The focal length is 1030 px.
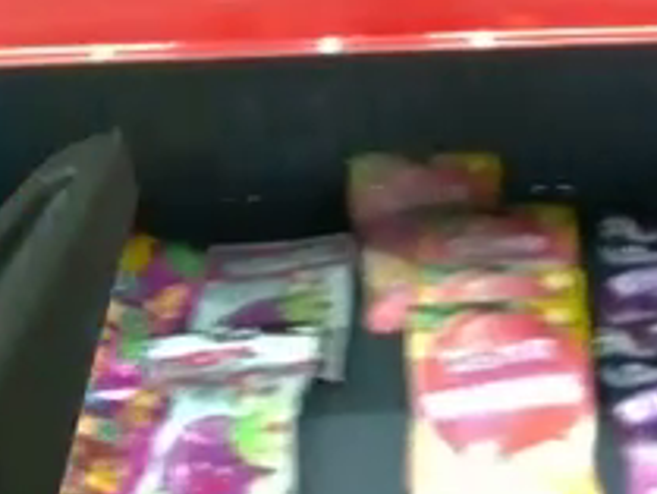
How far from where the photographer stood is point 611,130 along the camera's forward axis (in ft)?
2.44

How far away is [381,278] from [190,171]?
0.16m

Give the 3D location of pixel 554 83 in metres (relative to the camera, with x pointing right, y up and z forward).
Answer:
(0.160, 0.115, 0.720)

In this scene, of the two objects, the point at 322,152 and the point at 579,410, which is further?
the point at 322,152

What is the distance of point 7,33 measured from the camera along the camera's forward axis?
32.8cm

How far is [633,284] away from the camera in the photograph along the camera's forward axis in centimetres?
70.4

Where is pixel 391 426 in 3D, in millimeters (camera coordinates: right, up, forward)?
(41, -115, 664)

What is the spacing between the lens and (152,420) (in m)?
0.66

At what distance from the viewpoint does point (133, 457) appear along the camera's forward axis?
25.62 inches

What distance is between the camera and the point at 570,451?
0.62 meters

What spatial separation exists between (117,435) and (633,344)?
335 mm

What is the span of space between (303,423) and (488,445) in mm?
122

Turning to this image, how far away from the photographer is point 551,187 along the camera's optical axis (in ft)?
2.54

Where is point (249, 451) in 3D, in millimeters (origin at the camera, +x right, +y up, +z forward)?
(-45, -123, 635)

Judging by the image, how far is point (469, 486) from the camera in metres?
0.62

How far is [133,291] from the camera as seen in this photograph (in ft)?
2.45

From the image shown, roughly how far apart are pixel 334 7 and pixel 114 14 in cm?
6.6

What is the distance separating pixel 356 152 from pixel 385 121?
0.04m

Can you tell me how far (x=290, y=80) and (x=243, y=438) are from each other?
0.25 m
